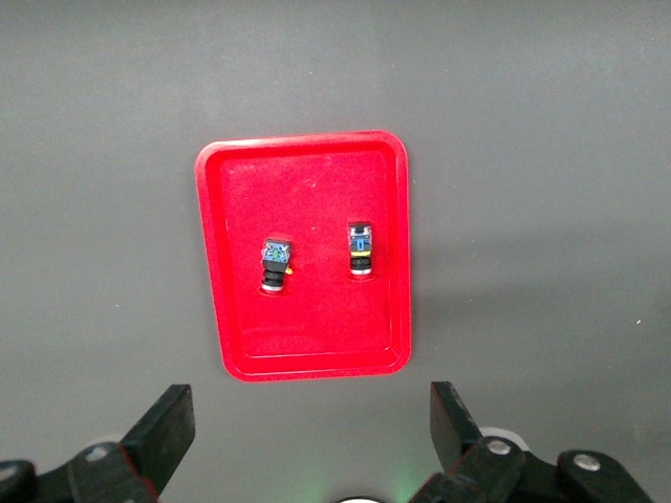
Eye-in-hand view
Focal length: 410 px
Depth estimate for the red tray near (x=315, y=178), please. (in mm) 534
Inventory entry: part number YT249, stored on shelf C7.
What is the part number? The part number is YT249.
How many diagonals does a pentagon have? A pentagon has five diagonals.
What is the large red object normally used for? Holding or carrying items
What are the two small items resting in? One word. Tray
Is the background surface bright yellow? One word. No
